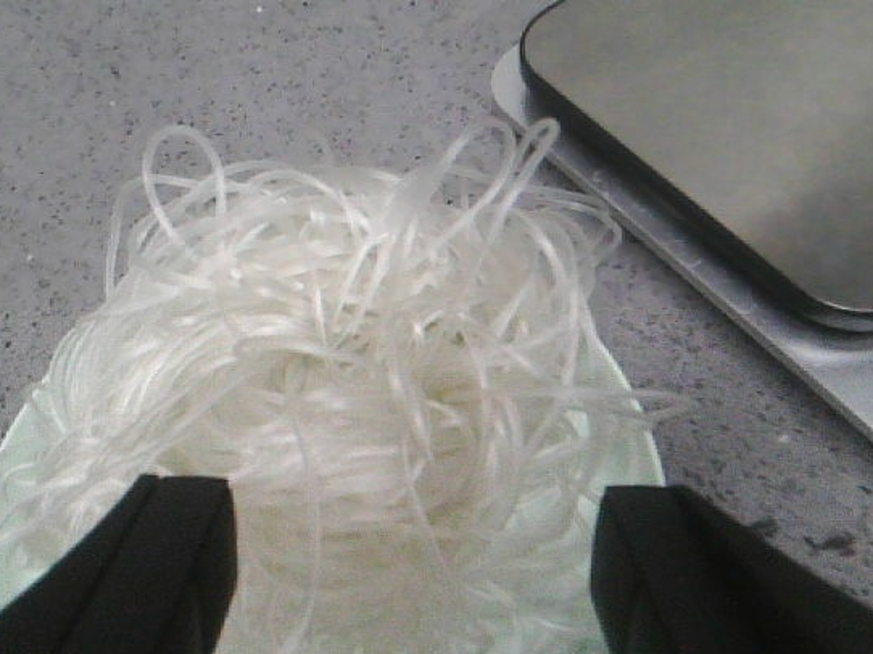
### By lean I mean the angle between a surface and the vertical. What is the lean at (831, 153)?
89 deg

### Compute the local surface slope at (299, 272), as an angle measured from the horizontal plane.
9 deg

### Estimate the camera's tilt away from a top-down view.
31 deg

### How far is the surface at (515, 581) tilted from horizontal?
51 deg

